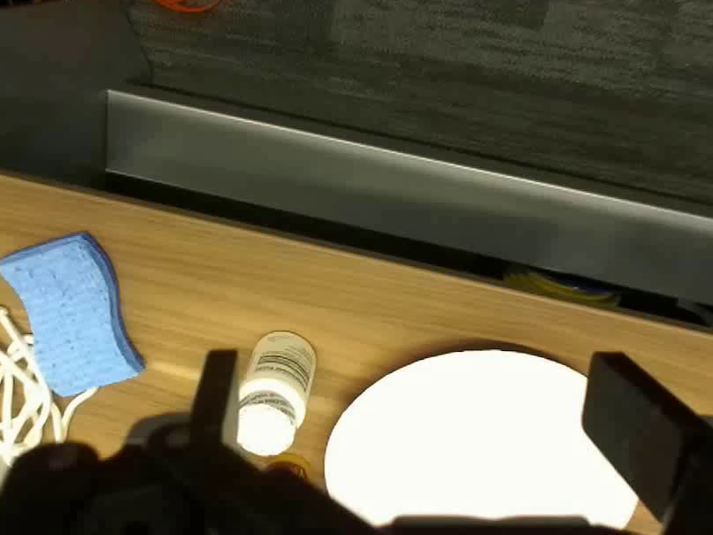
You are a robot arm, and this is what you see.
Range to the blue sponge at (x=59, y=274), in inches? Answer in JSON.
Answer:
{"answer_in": 17.6}
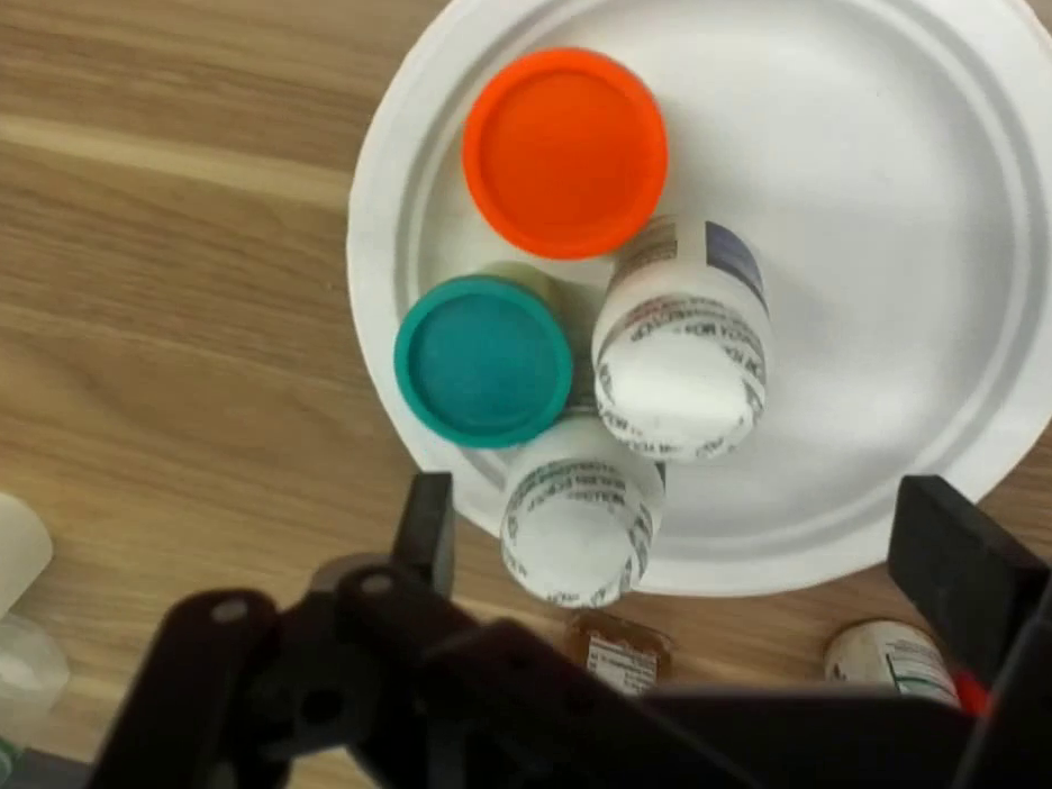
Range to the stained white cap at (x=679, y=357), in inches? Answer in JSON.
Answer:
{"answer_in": 7.4}
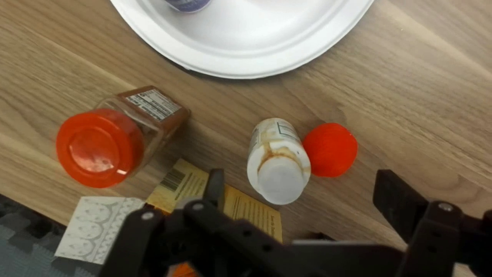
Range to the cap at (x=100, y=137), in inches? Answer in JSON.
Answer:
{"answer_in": 5.9}
